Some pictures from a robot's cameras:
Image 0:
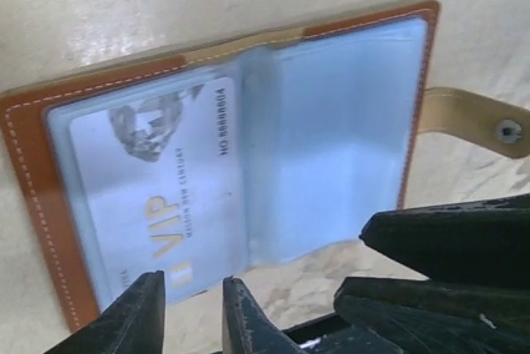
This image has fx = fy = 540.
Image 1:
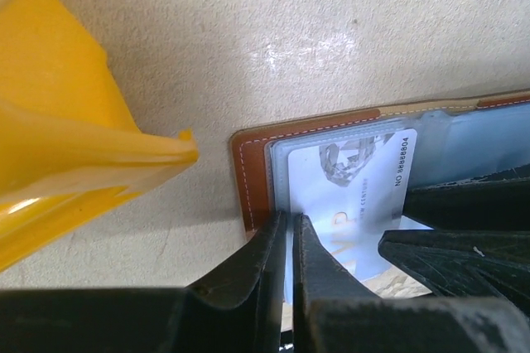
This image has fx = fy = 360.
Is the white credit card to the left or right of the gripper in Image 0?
left
